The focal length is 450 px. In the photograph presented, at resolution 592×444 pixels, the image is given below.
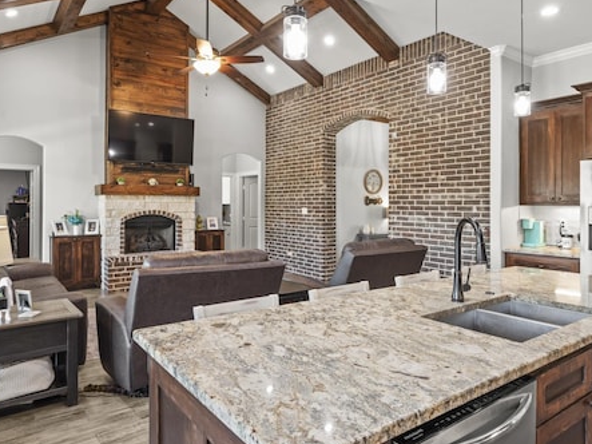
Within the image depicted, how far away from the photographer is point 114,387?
317cm

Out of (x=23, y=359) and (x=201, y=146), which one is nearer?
(x=23, y=359)

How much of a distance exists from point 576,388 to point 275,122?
7510 mm

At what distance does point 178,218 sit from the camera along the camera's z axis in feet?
24.2

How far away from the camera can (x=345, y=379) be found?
1132 mm

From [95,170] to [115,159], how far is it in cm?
60

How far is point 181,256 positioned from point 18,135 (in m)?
5.04

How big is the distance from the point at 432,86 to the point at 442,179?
2869mm

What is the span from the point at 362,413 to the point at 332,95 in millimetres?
6481

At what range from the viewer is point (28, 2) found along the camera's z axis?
15.7 ft

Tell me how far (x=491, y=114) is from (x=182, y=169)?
497 centimetres

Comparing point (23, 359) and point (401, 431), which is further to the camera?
point (23, 359)

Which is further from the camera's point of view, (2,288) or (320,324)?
(2,288)

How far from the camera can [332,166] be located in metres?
7.28

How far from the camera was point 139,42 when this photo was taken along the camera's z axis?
698cm

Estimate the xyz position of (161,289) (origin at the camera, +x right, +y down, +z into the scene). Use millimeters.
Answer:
(-849, 423, 2836)

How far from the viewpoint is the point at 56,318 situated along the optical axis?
9.27ft

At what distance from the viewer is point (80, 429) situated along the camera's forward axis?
263 centimetres

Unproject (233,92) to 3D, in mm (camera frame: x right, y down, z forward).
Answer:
(-1183, -2443, 8403)

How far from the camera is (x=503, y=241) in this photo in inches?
179

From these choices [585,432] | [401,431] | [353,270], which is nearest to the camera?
[401,431]

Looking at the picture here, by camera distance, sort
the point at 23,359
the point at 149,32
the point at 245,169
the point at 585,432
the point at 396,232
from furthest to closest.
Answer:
the point at 245,169, the point at 149,32, the point at 396,232, the point at 23,359, the point at 585,432

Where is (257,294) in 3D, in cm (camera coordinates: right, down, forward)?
(-29, 54, 332)
